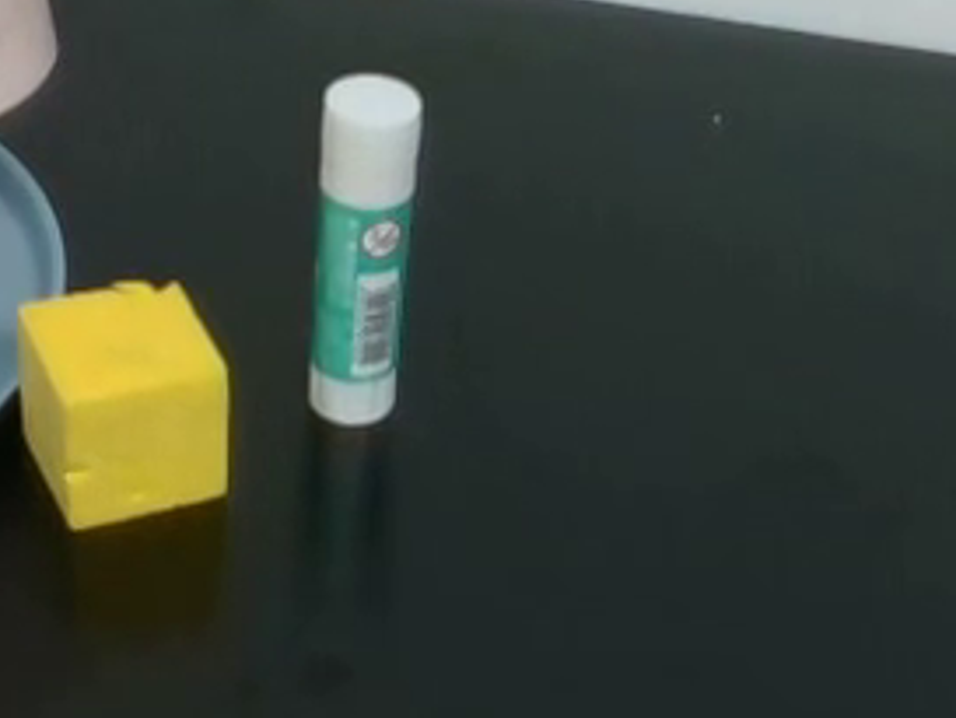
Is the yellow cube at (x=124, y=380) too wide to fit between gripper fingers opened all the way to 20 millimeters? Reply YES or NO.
YES
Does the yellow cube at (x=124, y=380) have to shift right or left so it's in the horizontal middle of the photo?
right
